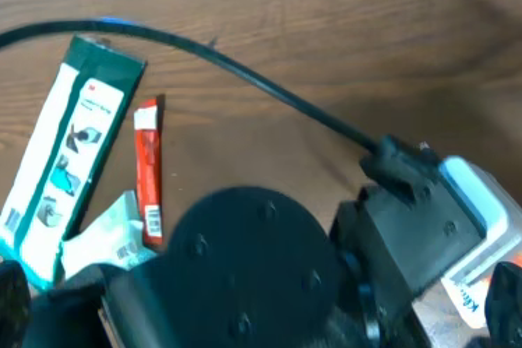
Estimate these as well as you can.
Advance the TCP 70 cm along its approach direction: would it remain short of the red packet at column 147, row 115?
No.
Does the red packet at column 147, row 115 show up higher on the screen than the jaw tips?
Yes.
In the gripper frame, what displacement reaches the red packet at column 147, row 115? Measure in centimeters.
11.8 cm to the left, 11.4 cm down and 38.7 cm forward.
